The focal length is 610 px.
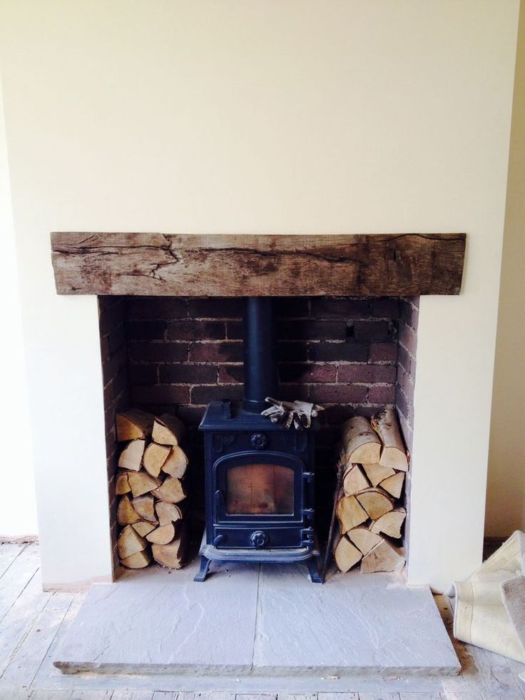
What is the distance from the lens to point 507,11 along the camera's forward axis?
1.97 m

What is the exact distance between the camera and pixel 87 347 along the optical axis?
7.29ft

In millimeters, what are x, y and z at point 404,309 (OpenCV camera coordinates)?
(577, -166, 2488)

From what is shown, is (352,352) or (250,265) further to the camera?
(352,352)

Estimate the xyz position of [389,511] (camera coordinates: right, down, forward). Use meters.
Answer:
(0.50, 0.63, 2.39)

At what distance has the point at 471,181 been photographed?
2.08 meters

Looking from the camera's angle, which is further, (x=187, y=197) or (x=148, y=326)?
(x=148, y=326)

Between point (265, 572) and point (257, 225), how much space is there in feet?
4.51

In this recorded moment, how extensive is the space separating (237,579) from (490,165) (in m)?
1.80

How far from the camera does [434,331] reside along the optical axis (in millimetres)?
2178

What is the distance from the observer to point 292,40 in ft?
6.57

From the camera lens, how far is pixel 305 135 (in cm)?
206

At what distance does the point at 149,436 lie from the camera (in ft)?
8.04

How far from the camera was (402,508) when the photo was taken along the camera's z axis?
7.89 feet

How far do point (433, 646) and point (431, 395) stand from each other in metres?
0.84

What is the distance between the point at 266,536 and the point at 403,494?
1.89ft

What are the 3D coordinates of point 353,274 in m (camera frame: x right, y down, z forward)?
(0.32, -0.26, 2.13)

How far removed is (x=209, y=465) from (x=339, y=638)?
2.52 ft

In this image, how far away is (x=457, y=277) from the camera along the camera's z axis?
213cm

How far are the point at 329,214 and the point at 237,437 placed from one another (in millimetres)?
891
